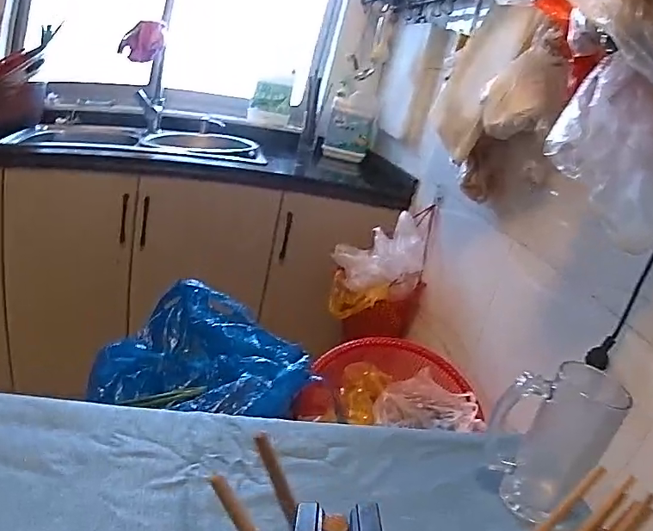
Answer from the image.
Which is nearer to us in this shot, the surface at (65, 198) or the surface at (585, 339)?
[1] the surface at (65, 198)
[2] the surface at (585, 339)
[2] the surface at (585, 339)
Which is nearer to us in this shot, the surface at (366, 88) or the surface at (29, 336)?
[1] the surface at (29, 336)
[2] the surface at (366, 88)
[1] the surface at (29, 336)
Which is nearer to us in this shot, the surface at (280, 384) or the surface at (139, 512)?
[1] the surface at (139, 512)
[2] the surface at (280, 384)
[1] the surface at (139, 512)
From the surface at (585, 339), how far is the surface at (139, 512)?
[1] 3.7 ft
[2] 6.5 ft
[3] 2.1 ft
[3] 2.1 ft
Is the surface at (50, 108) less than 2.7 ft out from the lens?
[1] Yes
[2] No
[2] No
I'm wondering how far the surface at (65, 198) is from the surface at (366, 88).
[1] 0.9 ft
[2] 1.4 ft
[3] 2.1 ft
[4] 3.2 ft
[4] 3.2 ft
